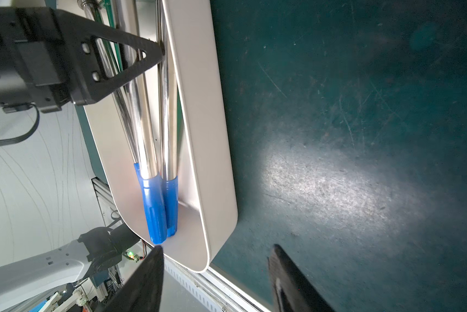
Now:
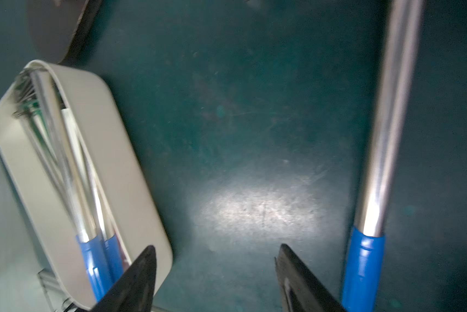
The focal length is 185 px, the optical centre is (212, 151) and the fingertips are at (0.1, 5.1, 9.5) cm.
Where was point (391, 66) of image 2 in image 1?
out of view
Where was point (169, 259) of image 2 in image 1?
[233, 222]
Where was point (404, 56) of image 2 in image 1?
out of view
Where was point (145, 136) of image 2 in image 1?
[242, 62]
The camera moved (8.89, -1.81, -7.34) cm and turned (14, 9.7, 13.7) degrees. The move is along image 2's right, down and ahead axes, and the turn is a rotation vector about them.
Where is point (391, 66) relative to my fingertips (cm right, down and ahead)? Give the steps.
Match in image 1: out of view, so can't triangulate
Depth ~ 14.6 cm
Right of the camera ~ 14.2 cm
Down from the camera ~ -6.3 cm
Offset = (right, down, depth) - fingertips = (14.2, -6.3, 14.6) - (0.1, 5.1, 9.5) = (14.1, -11.4, 5.1) cm
Is that point where the fingertips would close? no
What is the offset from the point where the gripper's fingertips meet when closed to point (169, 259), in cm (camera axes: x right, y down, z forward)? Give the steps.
Match in image 1: (233, 222)
Lens distortion: small
Without the rotation = (233, 222) rotated by (-14, -9.7, -13.7) degrees = (226, 274)
Parallax in x = 226 - 169 = 57 px
Pixels from centre = 226 - 212 = 14 px
Depth = (focal length * move right - pixels from centre * move ahead) / parallax = (185 * 8.89 - 14 * (-7.34)) / 57 = (1644.65 - (-102.76)) / 57 = 1747.41 / 57 = 30.7 cm
Right of the camera ~ -7.2 cm
Down from the camera ~ 16.7 cm
Offset = (right, down, depth) - fingertips = (-7.2, 16.7, 30.7) - (0.1, 5.1, 9.5) = (-7.3, 11.6, 21.2) cm
Is that point where the fingertips would close? no
